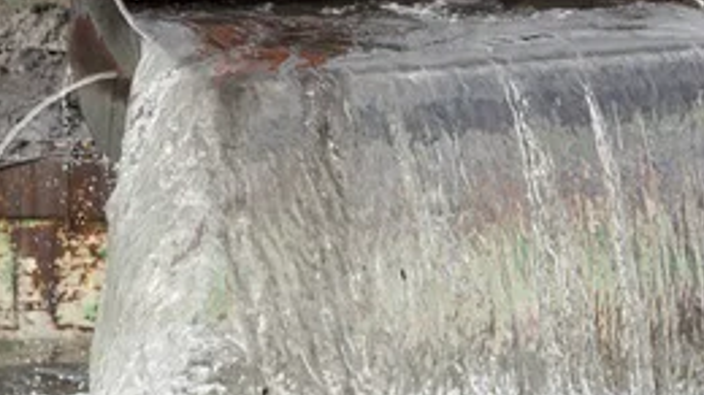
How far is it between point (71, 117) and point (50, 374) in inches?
94.1

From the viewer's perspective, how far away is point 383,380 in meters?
15.9

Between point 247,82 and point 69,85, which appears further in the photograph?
point 69,85

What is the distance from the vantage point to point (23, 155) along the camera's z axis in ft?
66.7

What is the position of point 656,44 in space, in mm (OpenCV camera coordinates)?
(1111, -558, 17004)

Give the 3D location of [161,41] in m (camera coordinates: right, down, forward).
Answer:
(-0.69, -0.57, 16.89)

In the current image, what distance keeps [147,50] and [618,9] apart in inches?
102

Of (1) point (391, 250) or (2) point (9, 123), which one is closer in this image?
(1) point (391, 250)

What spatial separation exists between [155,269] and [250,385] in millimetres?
541

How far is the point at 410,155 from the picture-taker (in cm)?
1598

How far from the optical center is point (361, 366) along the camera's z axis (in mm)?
15876

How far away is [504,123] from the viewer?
16.2 metres

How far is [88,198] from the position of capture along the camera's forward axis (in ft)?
64.0

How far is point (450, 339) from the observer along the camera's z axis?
1606cm

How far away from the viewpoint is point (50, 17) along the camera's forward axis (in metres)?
22.6

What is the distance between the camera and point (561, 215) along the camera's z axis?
16204 millimetres

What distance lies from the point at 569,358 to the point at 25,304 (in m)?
4.21

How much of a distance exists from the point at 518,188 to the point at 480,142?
21cm

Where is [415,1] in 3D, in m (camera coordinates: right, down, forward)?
(0.25, -0.78, 18.48)

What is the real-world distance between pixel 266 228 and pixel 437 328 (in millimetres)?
711

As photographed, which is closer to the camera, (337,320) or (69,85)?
(337,320)
